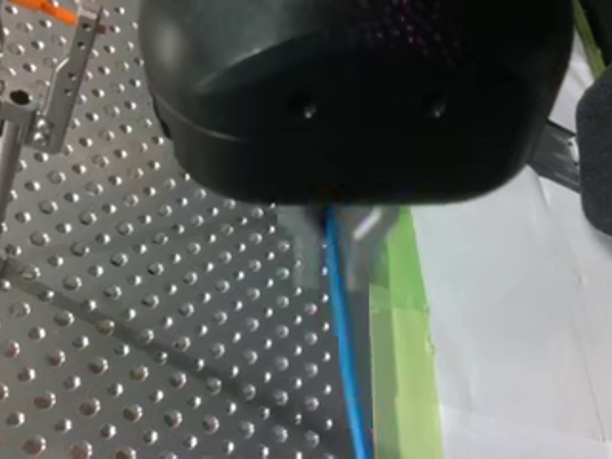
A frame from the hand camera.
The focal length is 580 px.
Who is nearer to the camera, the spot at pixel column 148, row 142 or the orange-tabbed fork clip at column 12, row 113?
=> the orange-tabbed fork clip at column 12, row 113
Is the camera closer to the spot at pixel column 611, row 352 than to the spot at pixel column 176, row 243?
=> no
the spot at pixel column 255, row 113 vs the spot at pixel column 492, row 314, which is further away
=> the spot at pixel column 492, row 314
